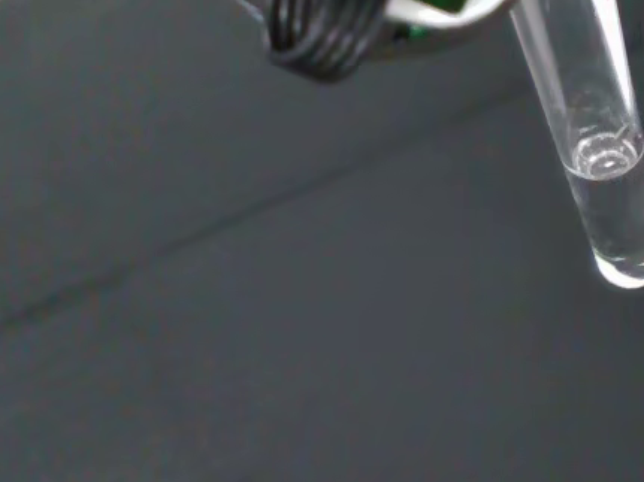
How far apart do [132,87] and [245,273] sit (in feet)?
0.666

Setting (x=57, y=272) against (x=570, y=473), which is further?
(x=57, y=272)

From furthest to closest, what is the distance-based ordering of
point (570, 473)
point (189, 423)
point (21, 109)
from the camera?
1. point (21, 109)
2. point (189, 423)
3. point (570, 473)

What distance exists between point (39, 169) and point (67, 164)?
0.72 inches

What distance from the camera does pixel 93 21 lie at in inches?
27.96

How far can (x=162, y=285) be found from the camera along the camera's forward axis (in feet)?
1.705

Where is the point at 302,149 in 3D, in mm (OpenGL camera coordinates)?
(-12, 58, -582)

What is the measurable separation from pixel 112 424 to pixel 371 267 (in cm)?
15.9

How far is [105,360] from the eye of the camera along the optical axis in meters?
0.489

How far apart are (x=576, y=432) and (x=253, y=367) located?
164 millimetres

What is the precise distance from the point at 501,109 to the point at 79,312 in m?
0.288

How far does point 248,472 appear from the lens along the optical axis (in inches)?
17.10

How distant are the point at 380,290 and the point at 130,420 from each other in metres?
0.146

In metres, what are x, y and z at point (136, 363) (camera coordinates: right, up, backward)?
(-0.097, -0.064, -0.486)

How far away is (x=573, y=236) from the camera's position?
0.506 m

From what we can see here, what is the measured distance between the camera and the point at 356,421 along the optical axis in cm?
44.5

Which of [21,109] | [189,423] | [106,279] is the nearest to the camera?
[189,423]

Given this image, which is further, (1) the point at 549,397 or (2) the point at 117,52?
(2) the point at 117,52

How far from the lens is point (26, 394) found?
1.578 ft

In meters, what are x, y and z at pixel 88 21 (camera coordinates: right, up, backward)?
(-0.178, 0.169, -0.711)

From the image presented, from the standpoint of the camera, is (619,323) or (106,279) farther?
(106,279)

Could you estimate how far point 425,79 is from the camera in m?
0.616

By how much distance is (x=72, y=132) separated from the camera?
62.2 cm
